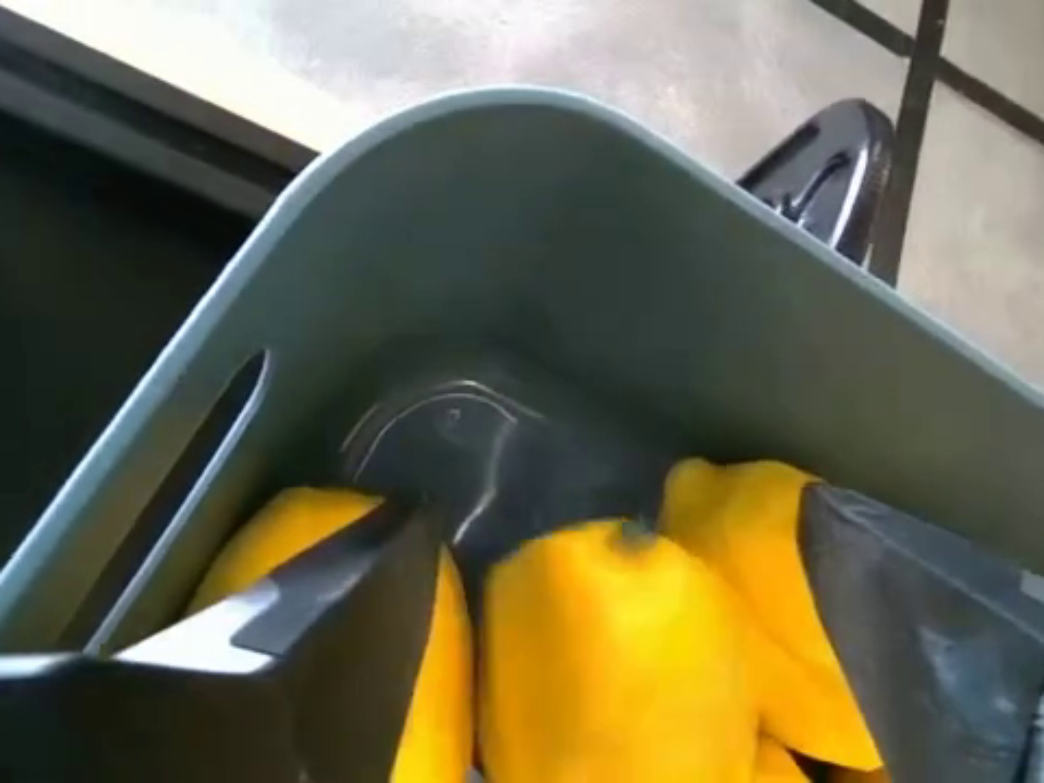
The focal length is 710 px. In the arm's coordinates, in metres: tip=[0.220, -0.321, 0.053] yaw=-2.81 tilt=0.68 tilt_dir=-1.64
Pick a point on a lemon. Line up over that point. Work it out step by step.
Lemon: pixel (605, 666)
Spot straight below the gripper: (609, 516)
Gap right in the picture ≈ -0.003 m
Gap up in the picture ≈ -0.023 m
Picture right, in the arm's axes = (cos(yaw), sin(yaw)) = (cos(-2.81), sin(-2.81)) = (-0.946, -0.326)
Picture up, in the arm's axes = (-sin(yaw), cos(yaw)) = (0.326, -0.946)
Move = gap right × picture right + gap up × picture up = -0.003 × (-0.946, -0.326) + (-0.023) × (0.326, -0.946) = (-0.005, 0.023) m
Goal = tip + move = (0.220, -0.321) + (-0.005, 0.023) = (0.215, -0.298) m
Distance to move = √((-0.005)² + 0.023²) = 0.024 m
Lined up to begin with (within 0.02 m)? 0.024 ≥ 0.02, so no
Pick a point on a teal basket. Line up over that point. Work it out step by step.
Teal basket: pixel (575, 238)
Spot straight below the gripper: (609, 516)
Gap right in the picture ≈ -0.010 m
Gap up in the picture ≈ 0.045 m
Picture right, in the arm's axes = (cos(yaw), sin(yaw)) = (cos(-2.81), sin(-2.81)) = (-0.946, -0.326)
Picture up, in the arm's axes = (-sin(yaw), cos(yaw)) = (0.326, -0.946)
Move = gap right × picture right + gap up × picture up = -0.010 × (-0.946, -0.326) + 0.045 × (0.326, -0.946) = (0.024, -0.039) m
Goal = tip + move = (0.220, -0.321) + (0.024, -0.039) = (0.244, -0.360) m
Distance to move = √(0.024² + (-0.039)²) = 0.046 m
Lined up to begin with (within 0.02 m)? 0.046 ≥ 0.02, so no
